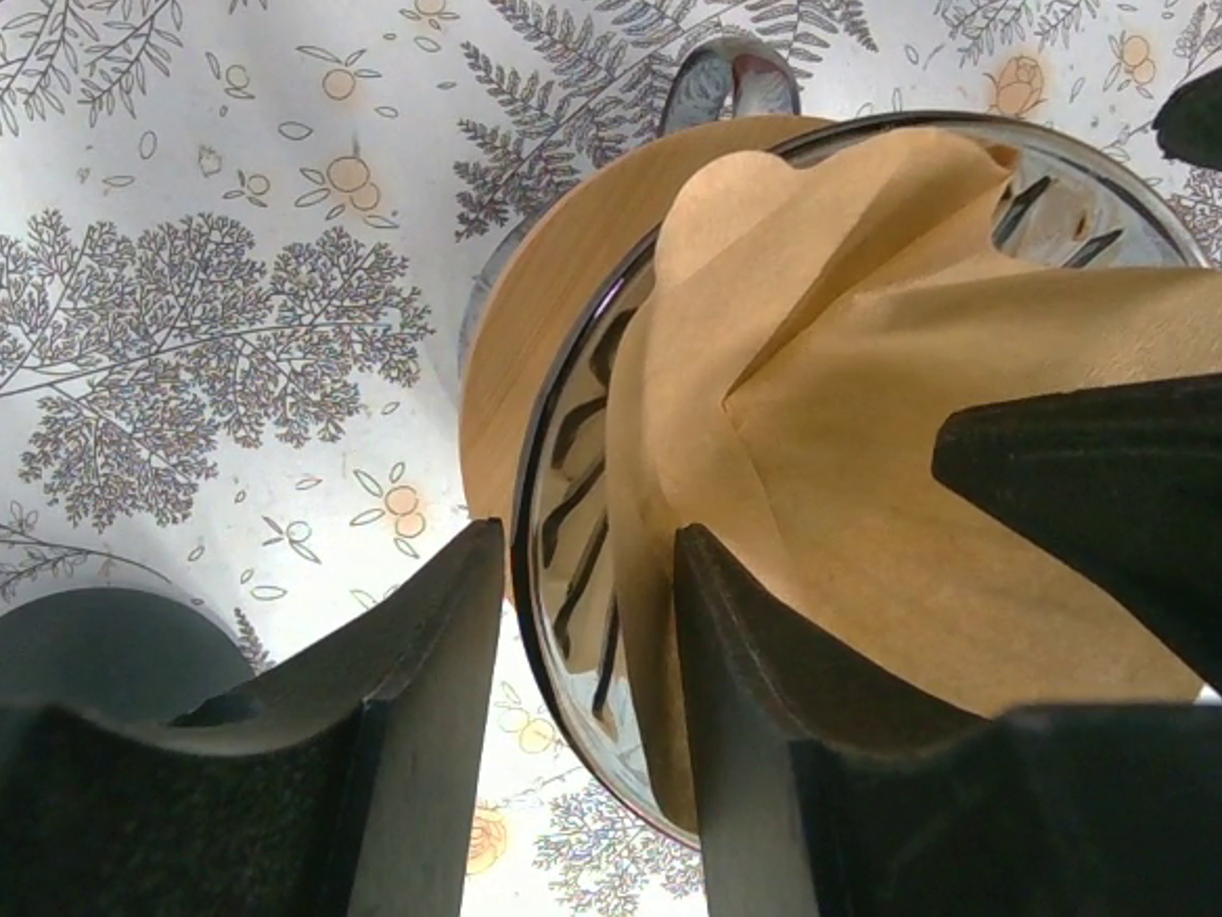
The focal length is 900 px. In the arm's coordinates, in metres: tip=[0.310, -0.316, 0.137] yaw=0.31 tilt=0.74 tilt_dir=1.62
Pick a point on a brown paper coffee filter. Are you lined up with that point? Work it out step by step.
Brown paper coffee filter: at (842, 319)
Where the gripper would land if it went straight down: (589, 537)
Error right in the image ≈ 0.036 m
Error up in the image ≈ 0.037 m
Image right, in the arm's axes = (cos(yaw), sin(yaw)) = (cos(0.31), sin(0.31)) = (0.952, 0.305)
Image up, in the arm's axes = (-sin(yaw), cos(yaw)) = (-0.305, 0.952)
Move = error right * image right + error up * image up = 0.036 * (0.952, 0.305) + 0.037 * (-0.305, 0.952) = (0.023, 0.046) m
Target = tip + move = (0.310, -0.316) + (0.023, 0.046) = (0.333, -0.270) m
Distance to move = sqrt(0.023^2 + 0.046^2) = 0.051 m
Lined up (within 0.02 m)? 0.051 >= 0.02, so no
